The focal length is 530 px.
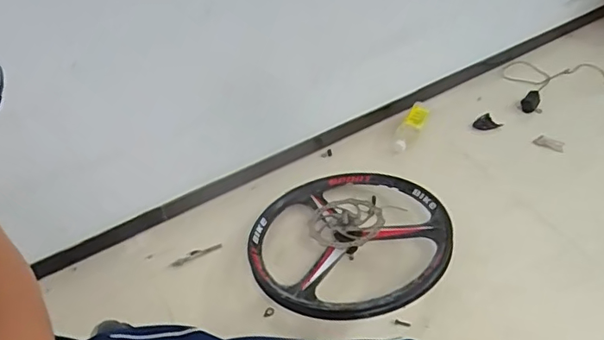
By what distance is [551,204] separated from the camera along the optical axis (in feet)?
3.937

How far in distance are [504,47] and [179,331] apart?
5.254ft

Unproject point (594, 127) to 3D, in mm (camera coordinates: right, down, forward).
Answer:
(766, -112, 1387)

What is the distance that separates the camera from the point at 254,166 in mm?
1269

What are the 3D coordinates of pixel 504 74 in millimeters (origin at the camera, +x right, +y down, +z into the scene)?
(598, -282, 1563)

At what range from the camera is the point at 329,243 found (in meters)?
1.038

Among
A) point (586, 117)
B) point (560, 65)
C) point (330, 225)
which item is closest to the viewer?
point (330, 225)

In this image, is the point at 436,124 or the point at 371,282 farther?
the point at 436,124

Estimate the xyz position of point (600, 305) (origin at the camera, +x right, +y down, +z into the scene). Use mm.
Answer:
(580, 264, 1029)

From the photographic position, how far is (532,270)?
3.538ft

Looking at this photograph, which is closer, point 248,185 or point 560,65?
point 248,185

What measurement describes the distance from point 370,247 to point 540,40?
1.040 m

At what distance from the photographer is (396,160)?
1.352m

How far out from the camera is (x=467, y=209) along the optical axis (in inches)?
47.55

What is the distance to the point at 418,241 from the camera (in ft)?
3.597

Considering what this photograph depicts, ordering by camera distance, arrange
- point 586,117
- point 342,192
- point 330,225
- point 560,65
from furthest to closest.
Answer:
point 560,65 → point 586,117 → point 342,192 → point 330,225

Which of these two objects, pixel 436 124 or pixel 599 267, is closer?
pixel 599 267

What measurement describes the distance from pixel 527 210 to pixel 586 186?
0.170m

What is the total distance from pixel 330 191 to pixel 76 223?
569mm

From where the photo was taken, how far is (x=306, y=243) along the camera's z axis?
46.86 inches

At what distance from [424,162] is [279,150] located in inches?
14.21

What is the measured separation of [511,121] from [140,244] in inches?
39.26

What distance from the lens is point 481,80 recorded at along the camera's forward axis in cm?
154.4
